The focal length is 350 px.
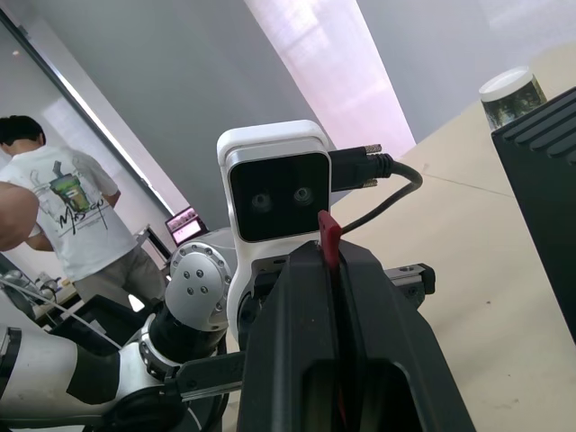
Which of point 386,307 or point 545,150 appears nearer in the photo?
point 386,307

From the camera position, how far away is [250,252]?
0.16 metres

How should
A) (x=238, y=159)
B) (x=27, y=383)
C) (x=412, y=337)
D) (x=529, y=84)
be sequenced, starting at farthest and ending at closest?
(x=529, y=84) → (x=27, y=383) → (x=238, y=159) → (x=412, y=337)

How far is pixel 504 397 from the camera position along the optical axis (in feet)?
0.74

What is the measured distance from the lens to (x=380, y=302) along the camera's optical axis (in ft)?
0.22

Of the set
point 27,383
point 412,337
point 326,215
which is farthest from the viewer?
point 27,383

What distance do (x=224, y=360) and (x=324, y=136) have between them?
10.1 cm

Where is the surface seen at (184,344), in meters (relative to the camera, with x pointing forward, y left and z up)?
(0.277, 0.081, -0.103)

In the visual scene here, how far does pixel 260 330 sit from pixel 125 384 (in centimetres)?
28.3

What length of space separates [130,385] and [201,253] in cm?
14.1

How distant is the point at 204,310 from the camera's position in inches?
10.07

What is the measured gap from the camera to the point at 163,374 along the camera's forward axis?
0.29 meters

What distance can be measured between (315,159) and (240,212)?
0.04m

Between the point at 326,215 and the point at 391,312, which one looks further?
the point at 326,215

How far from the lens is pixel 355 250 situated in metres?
0.08

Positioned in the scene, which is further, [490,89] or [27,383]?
[490,89]

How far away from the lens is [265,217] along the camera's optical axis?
0.15 m

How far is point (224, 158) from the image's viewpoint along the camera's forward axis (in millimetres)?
146

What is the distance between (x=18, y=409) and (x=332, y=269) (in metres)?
0.27

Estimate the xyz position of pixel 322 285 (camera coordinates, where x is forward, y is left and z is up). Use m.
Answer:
(0.071, -0.007, -0.015)

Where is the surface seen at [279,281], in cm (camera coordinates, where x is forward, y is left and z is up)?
(7.5, 0.2, -1.4)

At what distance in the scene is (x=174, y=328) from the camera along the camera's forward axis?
0.897 feet

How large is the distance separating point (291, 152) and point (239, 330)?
0.08m
